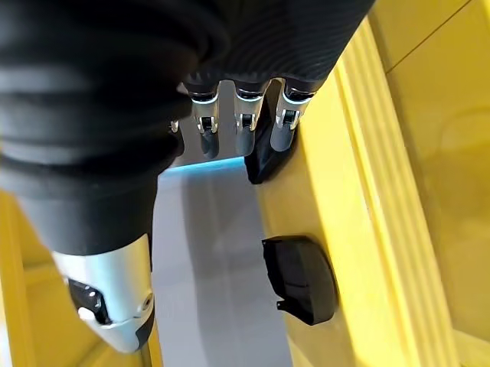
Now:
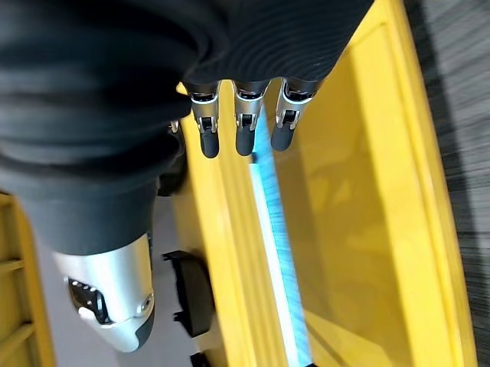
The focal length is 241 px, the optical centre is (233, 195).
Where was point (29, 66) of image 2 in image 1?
on the gripper
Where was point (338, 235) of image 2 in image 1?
[466, 218]
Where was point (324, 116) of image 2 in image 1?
[438, 80]
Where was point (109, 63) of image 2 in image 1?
on the gripper
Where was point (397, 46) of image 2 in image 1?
out of view
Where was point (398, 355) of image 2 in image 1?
out of view
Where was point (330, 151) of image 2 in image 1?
[449, 118]
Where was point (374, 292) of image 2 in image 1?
out of view
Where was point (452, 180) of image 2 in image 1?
out of view
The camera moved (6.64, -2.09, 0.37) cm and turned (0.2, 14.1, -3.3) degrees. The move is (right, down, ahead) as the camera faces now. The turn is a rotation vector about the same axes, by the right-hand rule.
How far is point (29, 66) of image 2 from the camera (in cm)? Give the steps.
In image 1: it moves with the camera, so can't triangulate
Depth by eye ≈ 4.1 cm
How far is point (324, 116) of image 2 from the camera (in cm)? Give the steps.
In image 1: (438, 80)
Lens distortion: small
With the camera's turn undone = (438, 80) rotated by (-0.2, -14.1, 3.3) degrees = (357, 107)
Parallax in x = 357 − 324 = 33 px
Pixels from centre = 357 − 233 = 124 px
Depth = (focal length × move right − pixels from centre × move ahead) ÷ parallax = (241 × 6.64 − 124 × 0.37) ÷ 33 = (1600.24 − 45.88) ÷ 33 = 1554.36 ÷ 33 = 47.1 cm
